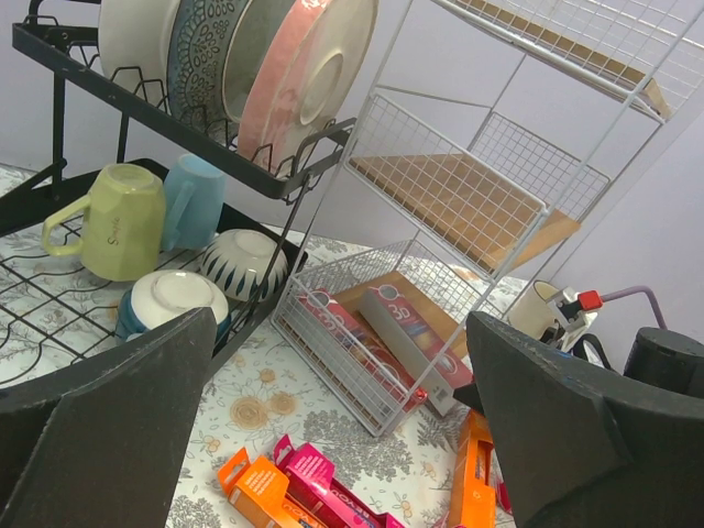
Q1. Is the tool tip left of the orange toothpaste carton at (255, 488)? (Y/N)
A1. N

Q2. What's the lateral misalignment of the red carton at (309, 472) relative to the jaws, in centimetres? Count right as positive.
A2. -2.9

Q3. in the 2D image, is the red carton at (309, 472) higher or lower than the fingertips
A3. lower

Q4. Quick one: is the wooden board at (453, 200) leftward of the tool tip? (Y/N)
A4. N

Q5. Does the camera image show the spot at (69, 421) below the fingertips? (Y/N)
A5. Y

